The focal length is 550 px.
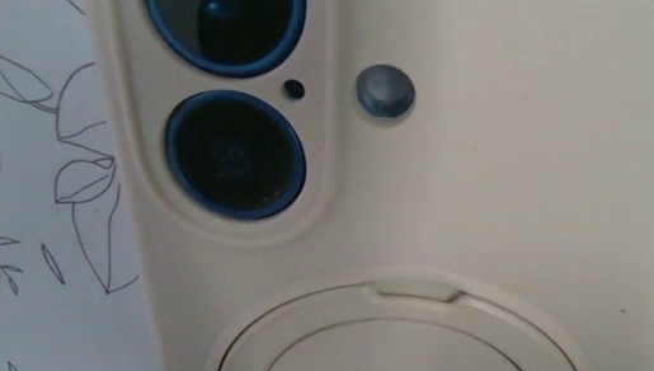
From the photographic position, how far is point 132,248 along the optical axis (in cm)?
9.0

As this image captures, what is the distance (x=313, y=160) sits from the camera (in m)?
0.06

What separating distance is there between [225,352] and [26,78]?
4.6 centimetres

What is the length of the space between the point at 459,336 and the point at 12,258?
0.240 feet

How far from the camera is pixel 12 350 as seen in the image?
4.16 inches

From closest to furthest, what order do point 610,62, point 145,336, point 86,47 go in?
1. point 610,62
2. point 86,47
3. point 145,336

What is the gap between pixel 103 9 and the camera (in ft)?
0.20

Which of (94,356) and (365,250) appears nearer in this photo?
(365,250)

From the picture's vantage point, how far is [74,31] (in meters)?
0.07

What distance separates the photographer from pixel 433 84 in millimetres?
57

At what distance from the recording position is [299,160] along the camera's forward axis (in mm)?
64

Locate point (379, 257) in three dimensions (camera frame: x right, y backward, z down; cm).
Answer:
(0.7, -6.8, 0.9)

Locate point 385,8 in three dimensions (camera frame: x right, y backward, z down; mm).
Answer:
(6, -55, -17)

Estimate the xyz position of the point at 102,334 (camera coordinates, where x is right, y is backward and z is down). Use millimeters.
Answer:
(-39, -100, 26)

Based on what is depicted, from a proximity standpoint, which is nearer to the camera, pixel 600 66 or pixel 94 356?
pixel 600 66

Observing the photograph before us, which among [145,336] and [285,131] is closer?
[285,131]

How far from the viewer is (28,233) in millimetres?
92

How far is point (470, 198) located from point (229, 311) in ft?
0.12

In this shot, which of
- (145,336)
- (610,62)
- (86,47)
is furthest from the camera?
(145,336)

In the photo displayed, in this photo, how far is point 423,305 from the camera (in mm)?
70

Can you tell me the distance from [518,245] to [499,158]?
0.01m

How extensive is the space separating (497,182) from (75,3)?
0.183 ft

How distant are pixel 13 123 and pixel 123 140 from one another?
24 millimetres
